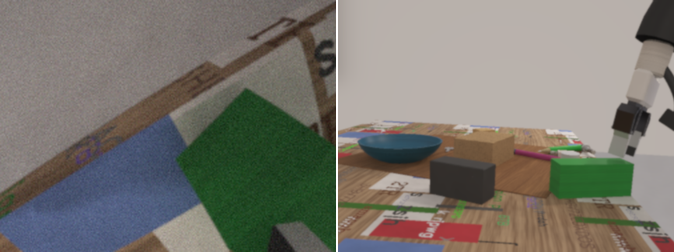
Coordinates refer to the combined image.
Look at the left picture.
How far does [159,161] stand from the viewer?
4.56 inches

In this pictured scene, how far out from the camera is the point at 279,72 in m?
0.116

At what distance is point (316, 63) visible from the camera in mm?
119

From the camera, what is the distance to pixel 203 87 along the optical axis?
115 millimetres

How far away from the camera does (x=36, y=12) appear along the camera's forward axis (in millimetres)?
831

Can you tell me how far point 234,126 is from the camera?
4.06 inches

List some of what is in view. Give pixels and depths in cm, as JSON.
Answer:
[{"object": "block", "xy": [276, 184], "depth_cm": 7.6}]

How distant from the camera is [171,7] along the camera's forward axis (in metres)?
0.948

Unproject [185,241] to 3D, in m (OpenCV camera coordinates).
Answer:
(0.010, 0.054, 0.138)

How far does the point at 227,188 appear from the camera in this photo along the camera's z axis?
0.287 feet
